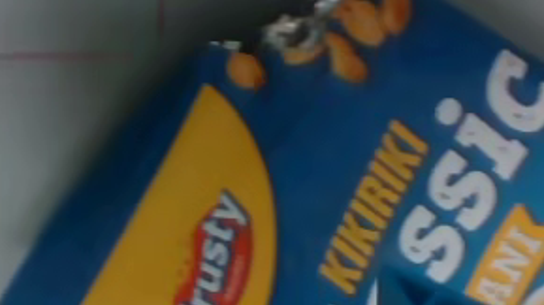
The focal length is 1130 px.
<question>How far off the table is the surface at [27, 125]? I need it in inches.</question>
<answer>0.0</answer>
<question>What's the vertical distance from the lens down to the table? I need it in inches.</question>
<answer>12.9</answer>
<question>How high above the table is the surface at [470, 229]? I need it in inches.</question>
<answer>1.5</answer>
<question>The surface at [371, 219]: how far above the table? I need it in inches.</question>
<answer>1.4</answer>
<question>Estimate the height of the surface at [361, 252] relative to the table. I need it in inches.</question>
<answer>1.3</answer>
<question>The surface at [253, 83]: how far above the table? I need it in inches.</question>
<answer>1.2</answer>
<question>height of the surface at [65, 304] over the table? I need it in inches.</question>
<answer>1.5</answer>
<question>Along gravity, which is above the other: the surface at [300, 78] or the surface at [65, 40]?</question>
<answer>surface at [300, 78]</answer>
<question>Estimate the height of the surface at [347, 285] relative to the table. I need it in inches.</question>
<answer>1.3</answer>
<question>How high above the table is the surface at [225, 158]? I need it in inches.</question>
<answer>1.3</answer>
